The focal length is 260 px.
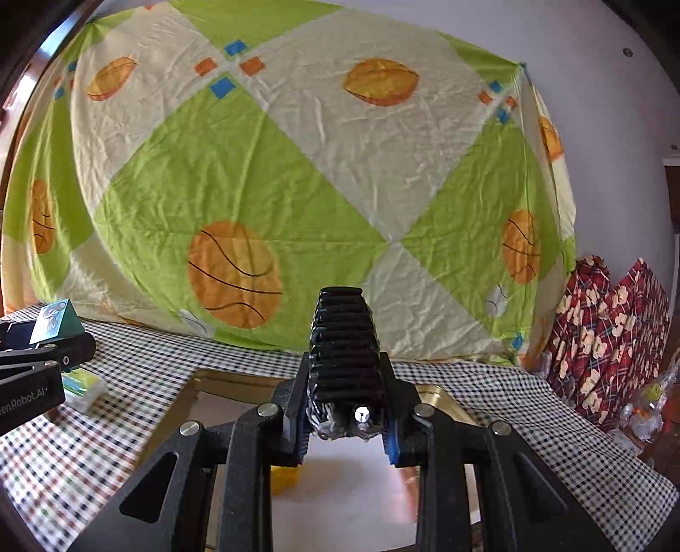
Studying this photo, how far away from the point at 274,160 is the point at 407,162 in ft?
0.698

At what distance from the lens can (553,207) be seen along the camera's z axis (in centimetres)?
47.8

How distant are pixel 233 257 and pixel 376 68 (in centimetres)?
41.6

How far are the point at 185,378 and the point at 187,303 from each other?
0.406ft

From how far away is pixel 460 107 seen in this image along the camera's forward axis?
1.253 ft

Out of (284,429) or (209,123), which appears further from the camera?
(209,123)

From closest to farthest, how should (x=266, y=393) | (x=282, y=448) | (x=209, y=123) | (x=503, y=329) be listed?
(x=282, y=448) → (x=266, y=393) → (x=209, y=123) → (x=503, y=329)

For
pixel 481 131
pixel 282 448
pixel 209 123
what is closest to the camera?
pixel 282 448

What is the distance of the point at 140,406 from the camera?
0.206 meters

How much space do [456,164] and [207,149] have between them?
42.0 cm

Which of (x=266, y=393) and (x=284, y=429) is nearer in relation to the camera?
(x=284, y=429)

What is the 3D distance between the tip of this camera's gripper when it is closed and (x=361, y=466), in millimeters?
147

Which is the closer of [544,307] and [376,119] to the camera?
[376,119]

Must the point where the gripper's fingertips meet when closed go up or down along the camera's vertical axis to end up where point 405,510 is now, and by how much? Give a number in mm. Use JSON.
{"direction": "down", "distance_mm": 138}

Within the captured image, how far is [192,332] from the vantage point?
1.320 ft

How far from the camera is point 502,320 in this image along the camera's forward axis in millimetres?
473

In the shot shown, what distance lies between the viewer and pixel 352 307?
11.6cm

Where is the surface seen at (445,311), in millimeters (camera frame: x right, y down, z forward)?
(184, 35, 444)

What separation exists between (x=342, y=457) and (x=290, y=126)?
43.6cm

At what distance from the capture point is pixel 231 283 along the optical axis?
0.364 metres

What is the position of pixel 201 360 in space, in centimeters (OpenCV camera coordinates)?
(-21.2, 10.2, 34.2)

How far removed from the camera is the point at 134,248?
0.323 meters

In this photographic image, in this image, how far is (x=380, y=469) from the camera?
20.1cm

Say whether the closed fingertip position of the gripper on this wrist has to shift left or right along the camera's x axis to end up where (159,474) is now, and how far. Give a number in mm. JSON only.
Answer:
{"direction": "left", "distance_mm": 52}

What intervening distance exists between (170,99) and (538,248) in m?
0.787

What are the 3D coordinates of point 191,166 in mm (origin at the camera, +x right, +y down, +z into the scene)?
(-230, -191, 314)

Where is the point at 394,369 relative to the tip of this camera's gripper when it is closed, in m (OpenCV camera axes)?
(0.087, 0.095, 0.296)
